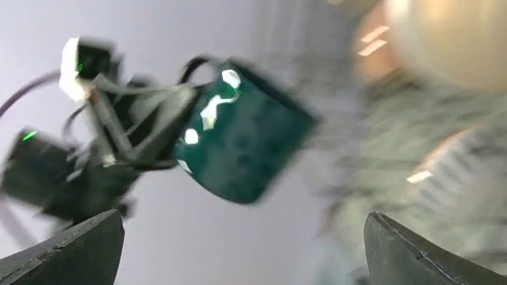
By my estimate, the dark green mug is 284 millimetres from the camera.
In reality, the dark green mug is 77 millimetres wide.
